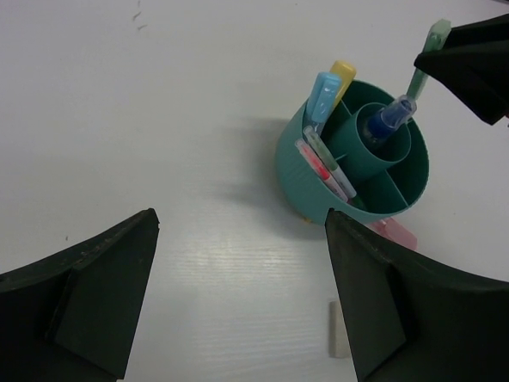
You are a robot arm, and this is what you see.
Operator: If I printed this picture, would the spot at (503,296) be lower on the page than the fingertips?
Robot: Yes
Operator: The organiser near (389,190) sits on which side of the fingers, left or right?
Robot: Right
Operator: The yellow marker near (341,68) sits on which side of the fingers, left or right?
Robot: Right
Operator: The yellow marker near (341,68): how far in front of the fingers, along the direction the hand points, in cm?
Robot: ~19.4 centimetres
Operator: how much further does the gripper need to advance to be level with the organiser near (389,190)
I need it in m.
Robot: ~0.120 metres
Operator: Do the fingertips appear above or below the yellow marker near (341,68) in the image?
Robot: Below
